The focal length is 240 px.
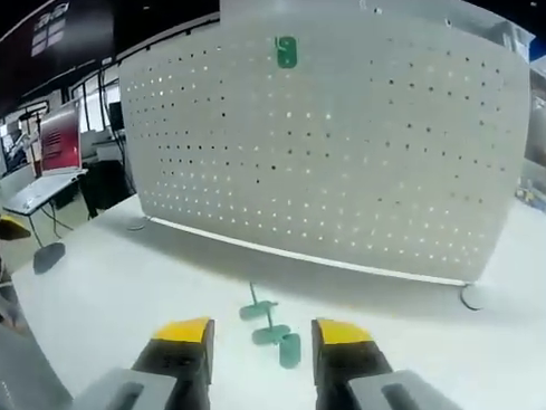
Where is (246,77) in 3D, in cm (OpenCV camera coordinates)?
(-3.5, -17.6, 29.1)

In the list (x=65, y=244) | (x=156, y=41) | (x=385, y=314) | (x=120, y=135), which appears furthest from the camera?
(x=156, y=41)

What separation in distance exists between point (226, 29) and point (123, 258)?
17.19 inches

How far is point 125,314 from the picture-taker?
0.873 feet

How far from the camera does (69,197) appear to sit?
9.109ft

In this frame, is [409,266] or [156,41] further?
[156,41]

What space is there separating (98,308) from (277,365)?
0.912ft

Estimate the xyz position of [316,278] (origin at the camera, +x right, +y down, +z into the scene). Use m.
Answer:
(0.068, 0.112, 0.347)

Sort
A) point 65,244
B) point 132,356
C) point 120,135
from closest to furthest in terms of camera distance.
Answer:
point 132,356 < point 65,244 < point 120,135

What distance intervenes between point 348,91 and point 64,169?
0.858 metres

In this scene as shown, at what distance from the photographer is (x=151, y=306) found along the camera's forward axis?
0.287 metres

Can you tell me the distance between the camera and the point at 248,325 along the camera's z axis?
270mm

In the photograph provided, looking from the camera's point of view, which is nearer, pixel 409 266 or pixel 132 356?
pixel 132 356

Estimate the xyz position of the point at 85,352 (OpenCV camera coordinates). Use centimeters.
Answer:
(-24.6, 19.6, 19.1)

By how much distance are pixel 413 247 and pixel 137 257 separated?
47.5 cm

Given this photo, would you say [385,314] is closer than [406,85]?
No

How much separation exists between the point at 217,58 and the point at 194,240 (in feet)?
1.082

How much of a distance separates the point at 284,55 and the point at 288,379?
38.2 cm

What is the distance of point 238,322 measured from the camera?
27.4 centimetres

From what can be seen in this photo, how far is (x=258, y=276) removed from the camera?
35.5cm

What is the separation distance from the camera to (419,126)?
237 millimetres

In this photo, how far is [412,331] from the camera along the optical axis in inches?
9.37

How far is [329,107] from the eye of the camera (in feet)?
0.892
